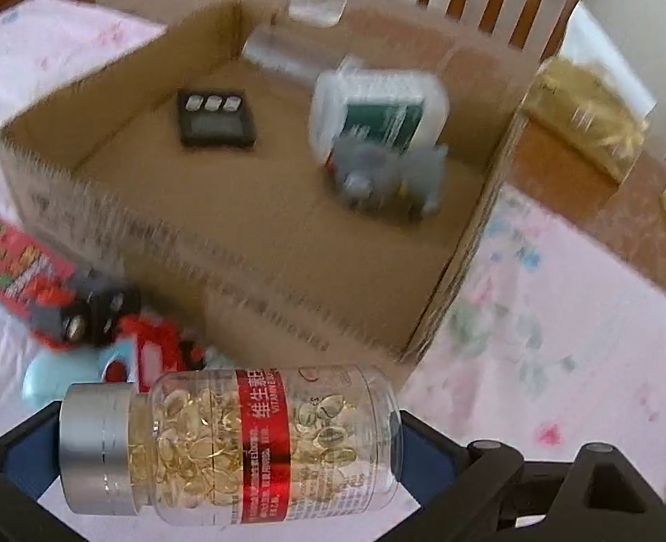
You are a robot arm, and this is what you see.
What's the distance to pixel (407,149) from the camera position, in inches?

approx. 13.7 in

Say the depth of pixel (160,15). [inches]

approx. 19.2 in

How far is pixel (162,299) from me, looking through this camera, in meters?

approx. 0.256 m

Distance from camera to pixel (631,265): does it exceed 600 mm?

no

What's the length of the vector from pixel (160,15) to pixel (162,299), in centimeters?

approx. 38.4 cm

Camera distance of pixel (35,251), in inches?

approx. 10.7 in

